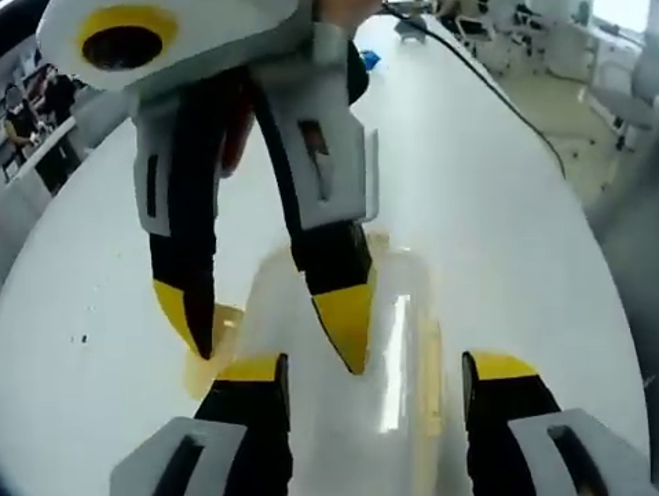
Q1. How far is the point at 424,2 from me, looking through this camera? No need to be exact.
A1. 207 cm

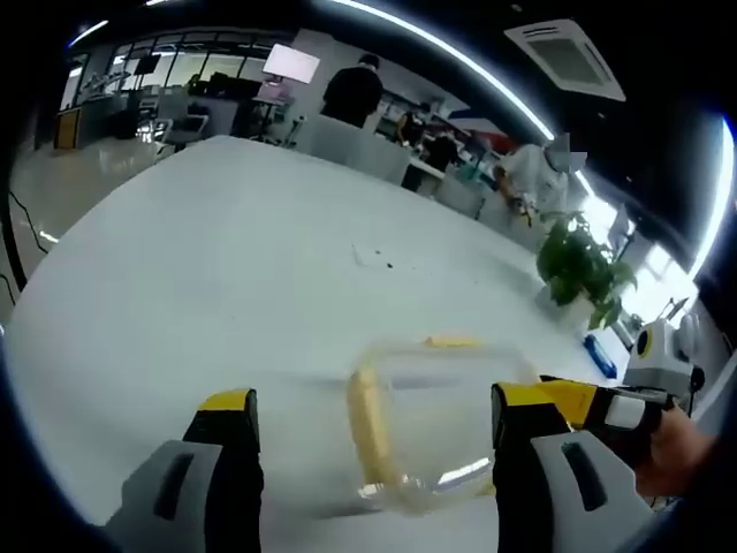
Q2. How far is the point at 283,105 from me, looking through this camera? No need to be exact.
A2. 207 cm

